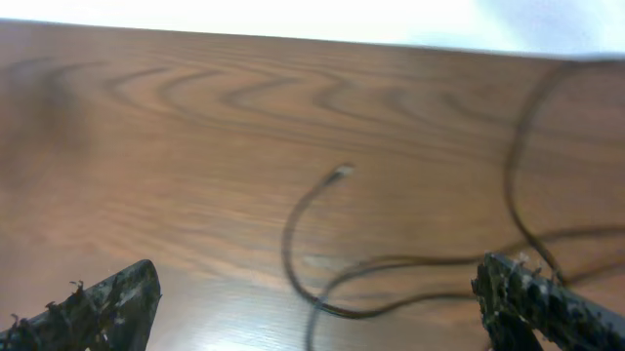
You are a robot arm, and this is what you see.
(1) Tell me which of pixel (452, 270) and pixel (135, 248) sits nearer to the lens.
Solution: pixel (452, 270)
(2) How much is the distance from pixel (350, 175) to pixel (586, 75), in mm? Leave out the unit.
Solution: 324
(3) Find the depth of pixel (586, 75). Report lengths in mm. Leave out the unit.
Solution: 398
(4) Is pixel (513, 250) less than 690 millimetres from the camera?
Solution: yes
